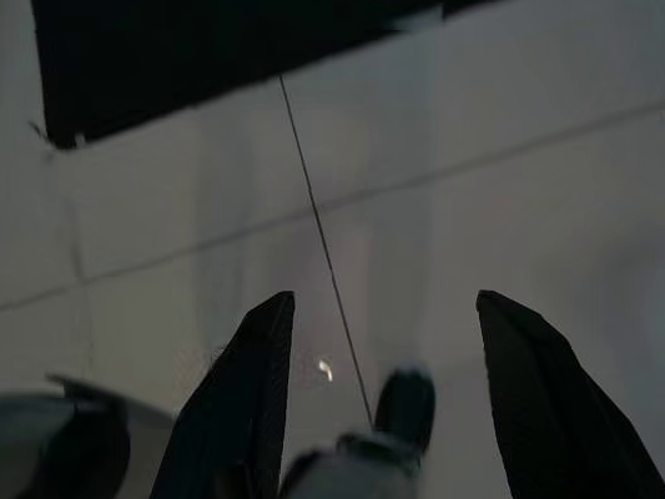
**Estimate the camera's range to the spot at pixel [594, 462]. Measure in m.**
Approx. 0.066 m.

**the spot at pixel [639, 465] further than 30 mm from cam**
Yes.

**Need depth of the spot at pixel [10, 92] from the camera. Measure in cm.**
Approx. 84.9 cm.

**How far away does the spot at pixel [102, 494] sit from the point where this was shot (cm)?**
Approx. 36.8 cm.

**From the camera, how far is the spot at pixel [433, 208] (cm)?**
Approx. 66.7 cm.

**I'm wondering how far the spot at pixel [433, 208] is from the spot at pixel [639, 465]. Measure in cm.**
Approx. 61.2 cm.

